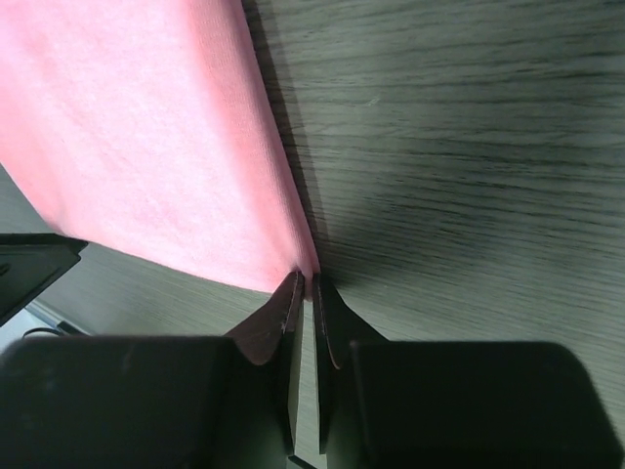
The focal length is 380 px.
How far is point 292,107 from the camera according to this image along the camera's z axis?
110mm

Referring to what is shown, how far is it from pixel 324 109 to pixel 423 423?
89mm

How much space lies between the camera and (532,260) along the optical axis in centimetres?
9.7

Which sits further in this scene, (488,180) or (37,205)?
(37,205)

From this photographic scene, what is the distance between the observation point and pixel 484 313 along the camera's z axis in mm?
116

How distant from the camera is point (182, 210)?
157 millimetres

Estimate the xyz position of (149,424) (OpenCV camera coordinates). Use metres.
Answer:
(-0.013, 0.015, 0.030)

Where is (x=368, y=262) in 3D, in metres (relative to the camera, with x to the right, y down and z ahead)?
(0.019, 0.010, 0.130)

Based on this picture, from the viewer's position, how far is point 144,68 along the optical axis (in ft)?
0.390

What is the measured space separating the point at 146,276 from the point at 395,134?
8.33 inches

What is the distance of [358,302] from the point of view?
0.479 feet

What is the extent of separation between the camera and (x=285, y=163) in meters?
0.120

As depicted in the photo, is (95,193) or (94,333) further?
(94,333)

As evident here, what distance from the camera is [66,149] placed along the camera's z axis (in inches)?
6.99

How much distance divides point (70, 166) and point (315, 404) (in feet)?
0.603

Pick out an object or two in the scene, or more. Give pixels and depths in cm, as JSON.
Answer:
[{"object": "pink cloth", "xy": [146, 147], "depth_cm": 14.3}]

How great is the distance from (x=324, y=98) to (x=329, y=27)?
0.057 feet
